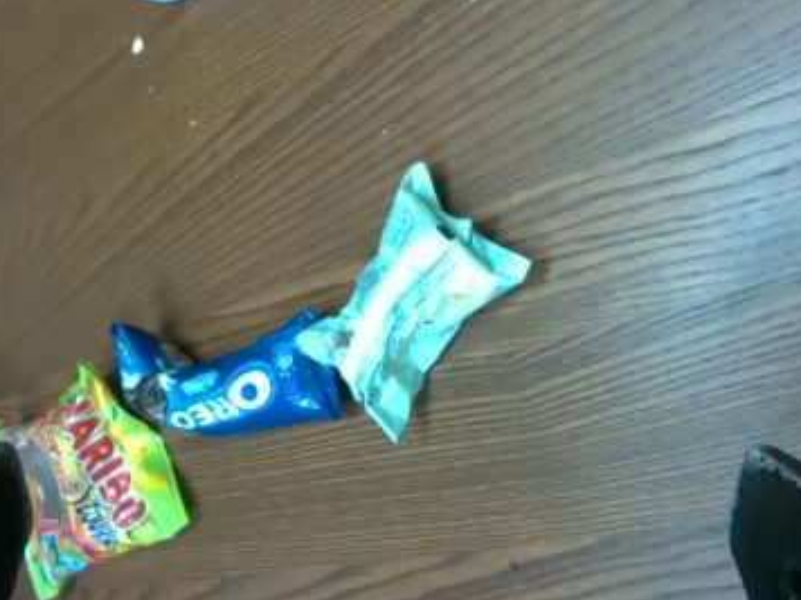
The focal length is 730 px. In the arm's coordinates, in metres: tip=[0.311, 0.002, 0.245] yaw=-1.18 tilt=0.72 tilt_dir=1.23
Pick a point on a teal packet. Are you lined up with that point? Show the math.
Teal packet: at (439, 273)
Going straight down, the gripper lands at: (707, 316)
Error right in the picture ≈ -0.109 m
Error up in the picture ≈ 0.016 m
Picture right, in the arm's axes = (cos(yaw), sin(yaw)) = (cos(-1.18), sin(-1.18)) = (0.381, -0.925)
Picture up, in the arm's axes = (-sin(yaw), cos(yaw)) = (0.925, 0.381)
Move = error right × picture right + error up × picture up = -0.109 × (0.381, -0.925) + 0.016 × (0.925, 0.381) = (-0.027, 0.107) m
Target = tip + move = (0.311, 0.002) + (-0.027, 0.107) = (0.284, 0.109) m
Length of the move = √((-0.027)² + 0.107²) = 0.110 m
Lined up (within 0.02 m)? 0.110 ≥ 0.02, so no
